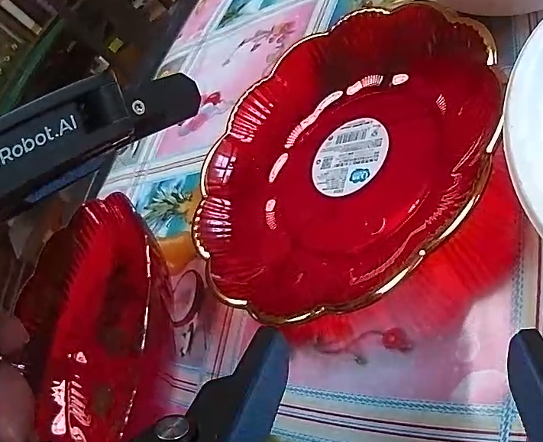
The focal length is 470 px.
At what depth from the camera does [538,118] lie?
0.381 ft

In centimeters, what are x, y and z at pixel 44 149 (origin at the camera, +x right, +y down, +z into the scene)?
(-6.0, -1.8, 11.2)

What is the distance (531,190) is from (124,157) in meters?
0.361

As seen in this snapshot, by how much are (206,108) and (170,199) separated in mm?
78

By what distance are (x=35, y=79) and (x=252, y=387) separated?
1756 millimetres

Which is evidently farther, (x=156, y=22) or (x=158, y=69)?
(x=156, y=22)

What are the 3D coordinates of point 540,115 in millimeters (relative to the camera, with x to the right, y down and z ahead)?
(76, -31, 117)

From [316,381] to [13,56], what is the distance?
3.438m

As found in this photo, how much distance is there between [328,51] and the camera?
9.54 inches

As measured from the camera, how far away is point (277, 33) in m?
0.338

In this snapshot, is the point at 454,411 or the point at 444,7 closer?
the point at 454,411

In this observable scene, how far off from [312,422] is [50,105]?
0.469ft

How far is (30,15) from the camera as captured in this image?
289.1 cm

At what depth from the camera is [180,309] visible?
0.260 m

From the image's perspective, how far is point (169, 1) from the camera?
5.033ft

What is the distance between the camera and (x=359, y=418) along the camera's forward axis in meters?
0.161

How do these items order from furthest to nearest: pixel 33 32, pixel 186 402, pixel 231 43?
pixel 33 32 → pixel 231 43 → pixel 186 402

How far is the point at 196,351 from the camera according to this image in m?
0.236

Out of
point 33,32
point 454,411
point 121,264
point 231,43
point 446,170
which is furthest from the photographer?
point 33,32

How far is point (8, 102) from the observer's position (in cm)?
170.6

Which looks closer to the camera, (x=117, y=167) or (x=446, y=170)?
(x=446, y=170)

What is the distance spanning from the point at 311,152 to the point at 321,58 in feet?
0.174

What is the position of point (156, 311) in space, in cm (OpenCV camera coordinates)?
(-5.3, 4.0, 20.7)
